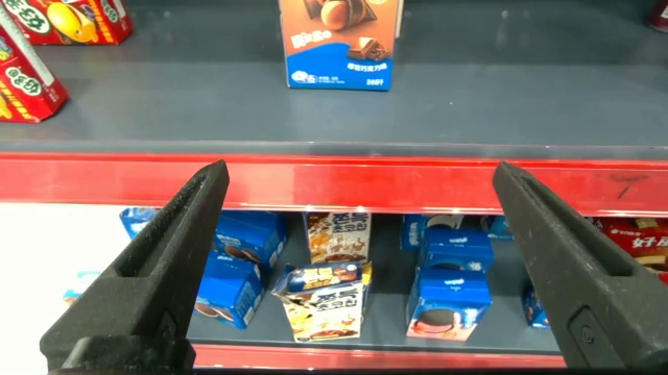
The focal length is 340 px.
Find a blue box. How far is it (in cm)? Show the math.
Pixel: (339, 42)
Endpoints: (284, 45), (394, 45)
Size in pixels = 394 − 284 = 110 px
Actual size ≈ 8.1 cm
Depth = focal length × actual size ÷ size in pixels = 340 × 8.1 ÷ 110 = 25.0 cm
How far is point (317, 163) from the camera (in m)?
0.226
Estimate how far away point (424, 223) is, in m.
0.553
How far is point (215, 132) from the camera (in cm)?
23.9
